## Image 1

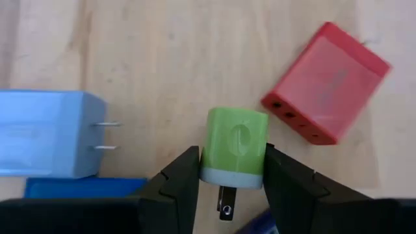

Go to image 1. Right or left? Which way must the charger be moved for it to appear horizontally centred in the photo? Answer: right
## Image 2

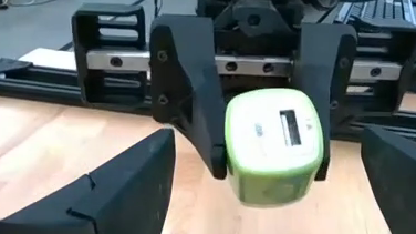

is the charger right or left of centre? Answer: right
